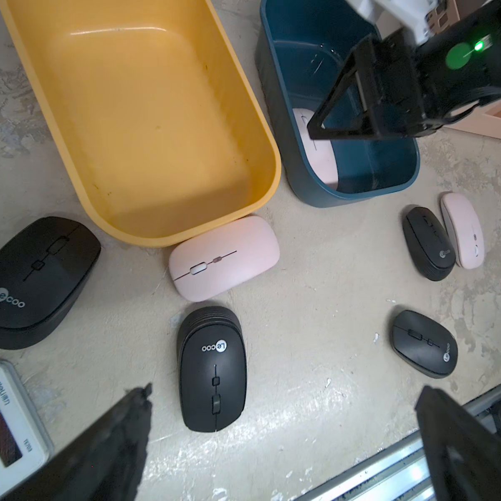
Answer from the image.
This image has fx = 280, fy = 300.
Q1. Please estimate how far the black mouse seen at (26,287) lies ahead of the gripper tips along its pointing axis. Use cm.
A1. 10.5 centimeters

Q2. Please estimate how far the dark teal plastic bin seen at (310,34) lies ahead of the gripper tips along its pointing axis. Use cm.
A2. 39.2 centimeters

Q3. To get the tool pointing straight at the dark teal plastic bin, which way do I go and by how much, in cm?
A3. right: 2.5 centimeters, up: 15.3 centimeters

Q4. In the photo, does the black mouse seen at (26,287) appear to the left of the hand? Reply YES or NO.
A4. YES

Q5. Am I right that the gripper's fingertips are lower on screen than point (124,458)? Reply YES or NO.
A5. NO

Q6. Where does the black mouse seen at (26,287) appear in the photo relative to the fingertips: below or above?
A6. above

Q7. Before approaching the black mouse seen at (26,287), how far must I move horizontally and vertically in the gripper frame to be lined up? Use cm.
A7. left: 19.2 centimeters, down: 3.0 centimeters

